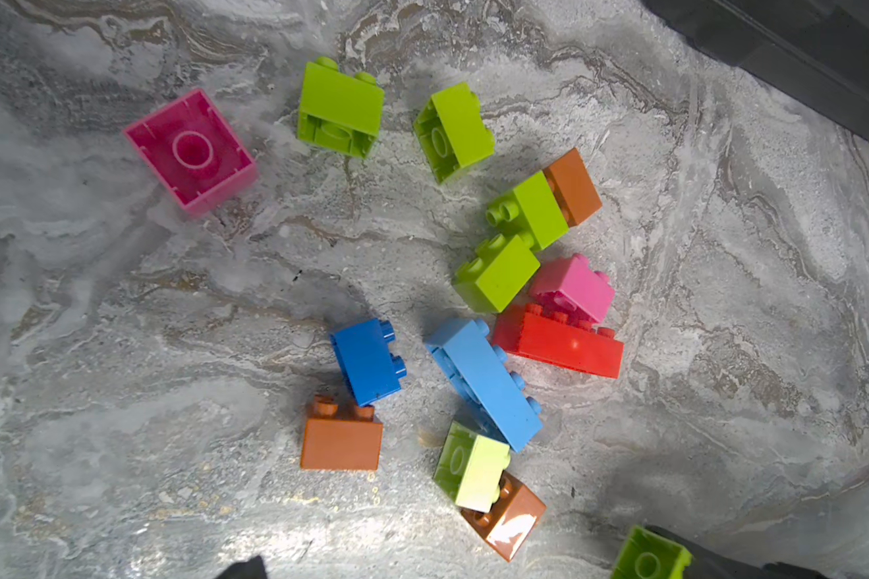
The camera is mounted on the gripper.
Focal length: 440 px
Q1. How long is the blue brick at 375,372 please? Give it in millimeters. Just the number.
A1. 31

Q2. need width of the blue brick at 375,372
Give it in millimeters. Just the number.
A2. 21

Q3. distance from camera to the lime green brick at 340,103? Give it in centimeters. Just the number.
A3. 18.0

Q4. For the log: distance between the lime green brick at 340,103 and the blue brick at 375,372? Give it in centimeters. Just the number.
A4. 10.4

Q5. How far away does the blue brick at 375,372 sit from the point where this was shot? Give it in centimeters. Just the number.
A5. 18.9

